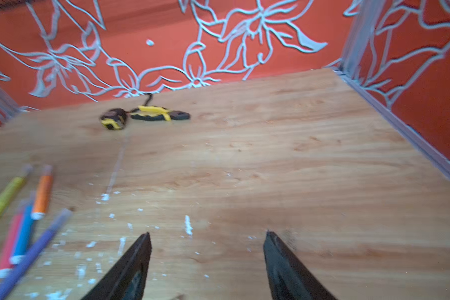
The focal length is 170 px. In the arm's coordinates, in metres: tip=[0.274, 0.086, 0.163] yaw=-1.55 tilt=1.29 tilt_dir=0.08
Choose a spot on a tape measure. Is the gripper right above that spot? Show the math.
Tape measure: at (114, 117)
Spot straight below the gripper: (232, 290)
Offset right in the picture ~ -0.269 m
Offset up in the picture ~ 0.340 m
Picture right, in the arm's axes = (cos(yaw), sin(yaw)) = (cos(-1.55), sin(-1.55)) = (0.021, -1.000)
Picture up, in the arm's axes = (-sin(yaw), cos(yaw)) = (1.000, 0.021)
Move = offset right * picture right + offset up * picture up = -0.269 * (0.021, -1.000) + 0.340 * (1.000, 0.021) = (0.334, 0.276) m
Goal = tip + move = (0.274, 0.086) + (0.334, 0.276) = (0.608, 0.362) m
Length of the move = sqrt(0.334**2 + 0.276**2) = 0.433 m
Lined up (within 0.02 m)? 0.433 >= 0.02, so no
